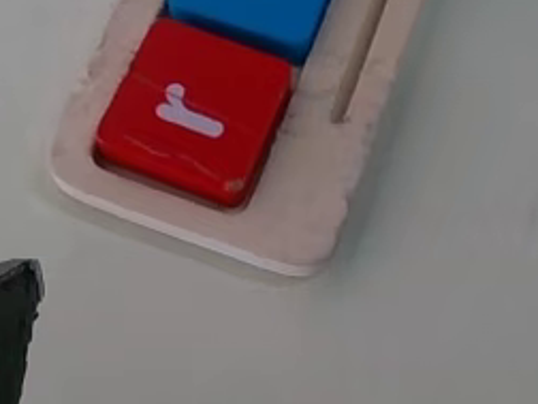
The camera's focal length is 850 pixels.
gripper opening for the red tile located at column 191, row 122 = 3.1 cm.
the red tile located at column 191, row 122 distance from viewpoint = 16.1 cm.
